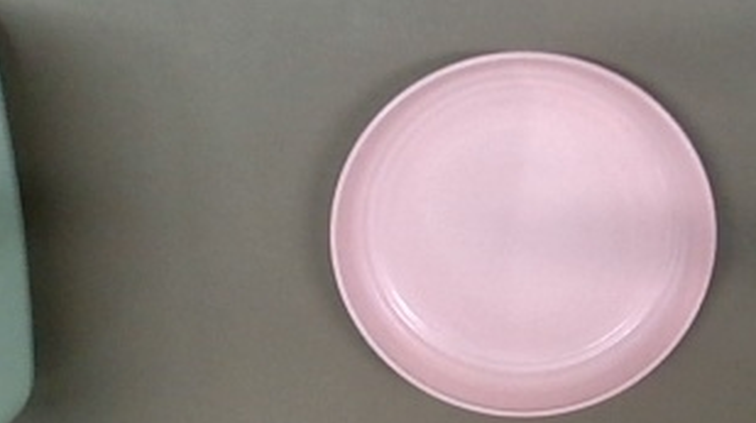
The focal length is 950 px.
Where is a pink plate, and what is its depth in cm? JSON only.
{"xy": [522, 223], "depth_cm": 51.1}
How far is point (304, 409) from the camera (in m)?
0.548
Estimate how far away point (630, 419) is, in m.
0.550
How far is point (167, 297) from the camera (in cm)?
52.7
